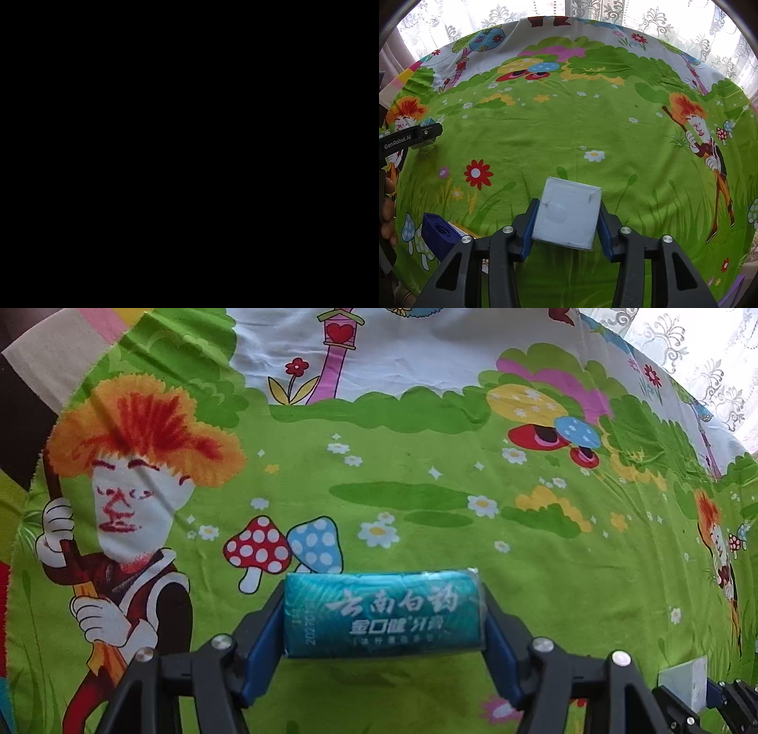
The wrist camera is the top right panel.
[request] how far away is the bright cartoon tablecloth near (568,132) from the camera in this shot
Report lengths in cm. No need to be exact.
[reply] 16 centimeters.
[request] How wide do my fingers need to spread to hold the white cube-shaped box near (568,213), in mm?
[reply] About 40 millimeters across.
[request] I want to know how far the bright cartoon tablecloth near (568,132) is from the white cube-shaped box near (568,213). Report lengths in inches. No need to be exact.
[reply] That's roughly 4 inches.
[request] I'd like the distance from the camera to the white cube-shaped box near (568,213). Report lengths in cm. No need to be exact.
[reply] 9 centimeters, roughly.
